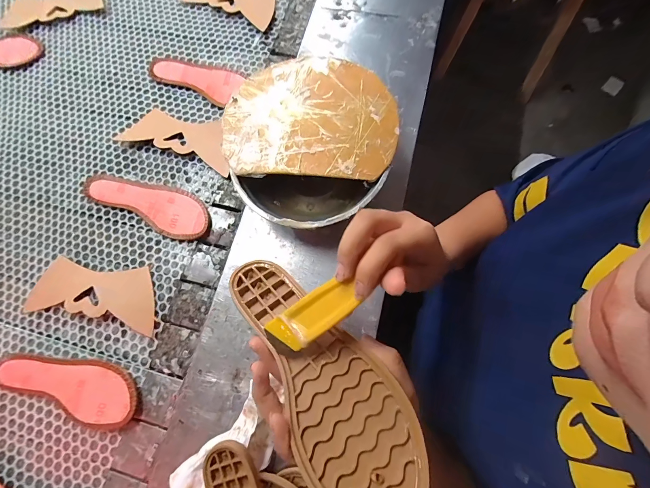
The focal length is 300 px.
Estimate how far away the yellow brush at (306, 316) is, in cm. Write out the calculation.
Edge pixels: (271, 344), (354, 285)
True size across the line of sight ≈ 8.1 cm
Size in pixels = sqrt((354 - 271)^2 + (344 - 285)^2) = 102 px
Distance from the camera = focal length * true size / size in pixels = 300 * 8.1 / 102 = 23.8 cm
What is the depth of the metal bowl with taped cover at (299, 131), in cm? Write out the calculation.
Edge pixels: (221, 141), (398, 141)
True size across the line of sight ≈ 26.0 cm
Size in pixels = 398 - 221 = 177 px
Distance from the camera = focal length * true size / size in pixels = 300 * 26.0 / 177 = 44.1 cm
